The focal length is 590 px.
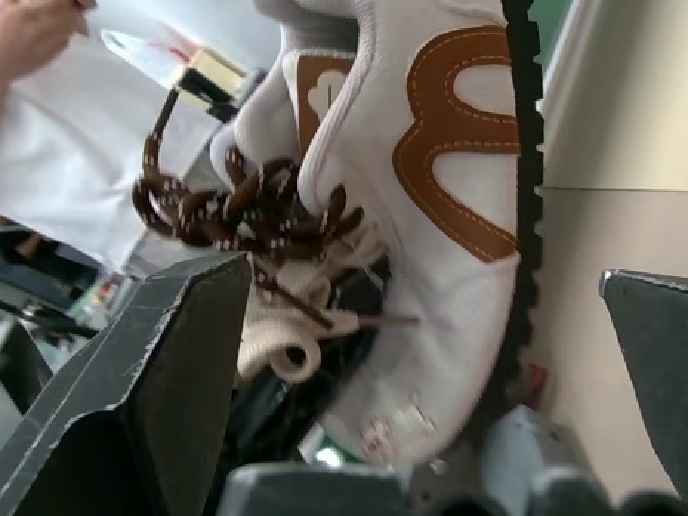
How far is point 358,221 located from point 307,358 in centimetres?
4.1

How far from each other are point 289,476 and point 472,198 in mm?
124

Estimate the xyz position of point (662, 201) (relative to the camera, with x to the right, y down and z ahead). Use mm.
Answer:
(176, -31, 310)

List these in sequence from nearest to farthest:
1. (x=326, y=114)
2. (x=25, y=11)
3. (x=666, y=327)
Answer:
(x=666, y=327)
(x=326, y=114)
(x=25, y=11)

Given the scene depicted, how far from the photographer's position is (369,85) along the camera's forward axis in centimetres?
14.8

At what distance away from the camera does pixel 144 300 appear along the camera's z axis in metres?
0.07

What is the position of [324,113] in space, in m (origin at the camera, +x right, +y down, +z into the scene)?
(-0.005, -0.040, 0.161)

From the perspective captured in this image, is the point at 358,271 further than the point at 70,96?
No

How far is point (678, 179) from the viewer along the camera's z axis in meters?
0.31

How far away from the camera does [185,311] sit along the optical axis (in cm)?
7.3

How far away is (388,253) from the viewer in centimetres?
17.2

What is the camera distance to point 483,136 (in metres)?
0.16

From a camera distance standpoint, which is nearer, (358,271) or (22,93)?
(358,271)

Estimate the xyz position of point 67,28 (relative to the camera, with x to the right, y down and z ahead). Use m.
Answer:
(-0.379, -0.316, 0.820)

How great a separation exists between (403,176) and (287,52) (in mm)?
51

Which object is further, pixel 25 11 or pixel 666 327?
pixel 25 11

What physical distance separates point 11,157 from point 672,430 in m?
1.04

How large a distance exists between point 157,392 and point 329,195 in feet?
0.33

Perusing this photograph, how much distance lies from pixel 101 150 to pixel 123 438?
3.228 ft

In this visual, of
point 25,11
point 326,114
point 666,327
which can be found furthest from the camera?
point 25,11

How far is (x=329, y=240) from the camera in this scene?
16.3cm

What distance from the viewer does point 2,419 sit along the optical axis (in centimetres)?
14.6

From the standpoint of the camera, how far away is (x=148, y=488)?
6.4cm
